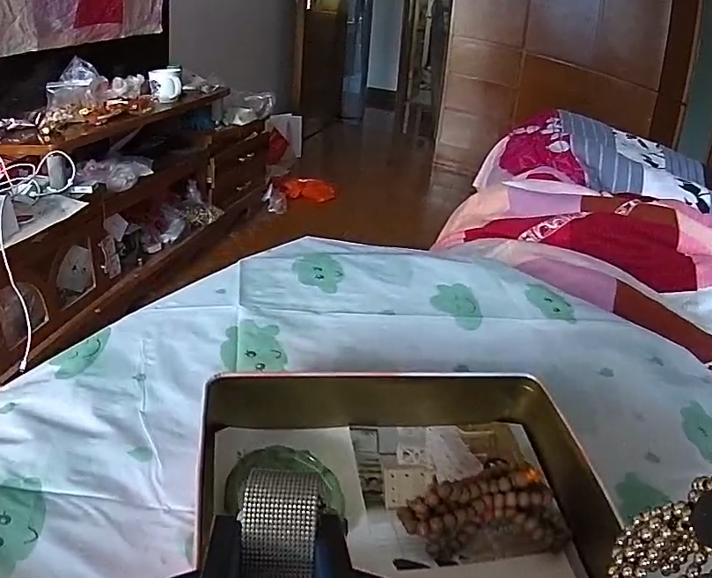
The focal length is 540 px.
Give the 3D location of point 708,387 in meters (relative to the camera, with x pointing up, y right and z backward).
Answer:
(-0.068, 0.314, -0.398)

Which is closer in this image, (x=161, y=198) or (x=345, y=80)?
(x=161, y=198)

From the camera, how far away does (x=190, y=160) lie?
1592 millimetres

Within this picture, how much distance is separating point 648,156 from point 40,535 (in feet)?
5.92

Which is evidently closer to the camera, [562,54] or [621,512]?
[621,512]

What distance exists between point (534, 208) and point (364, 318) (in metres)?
0.65

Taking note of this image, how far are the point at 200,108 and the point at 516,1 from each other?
191.0 cm

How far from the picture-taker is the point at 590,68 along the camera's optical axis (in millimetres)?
2588

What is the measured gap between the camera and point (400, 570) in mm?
232

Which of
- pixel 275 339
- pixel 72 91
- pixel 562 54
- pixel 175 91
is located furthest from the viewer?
pixel 562 54

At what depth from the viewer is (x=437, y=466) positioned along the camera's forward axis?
298 millimetres

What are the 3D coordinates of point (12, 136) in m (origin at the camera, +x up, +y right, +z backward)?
(0.412, -0.802, -1.092)

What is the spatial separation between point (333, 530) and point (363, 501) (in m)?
0.17

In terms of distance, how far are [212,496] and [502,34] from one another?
299.7 cm

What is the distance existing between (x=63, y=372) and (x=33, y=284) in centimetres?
88.4

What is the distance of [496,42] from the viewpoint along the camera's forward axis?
2.71m

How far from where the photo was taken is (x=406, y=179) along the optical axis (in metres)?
2.96

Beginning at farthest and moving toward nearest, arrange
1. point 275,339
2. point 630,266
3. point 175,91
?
point 175,91 → point 630,266 → point 275,339

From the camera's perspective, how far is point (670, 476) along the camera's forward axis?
309 millimetres

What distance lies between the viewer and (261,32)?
2582 mm

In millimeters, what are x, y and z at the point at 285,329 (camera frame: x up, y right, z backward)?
(-29, -51, -389)

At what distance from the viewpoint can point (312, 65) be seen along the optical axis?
3180 mm
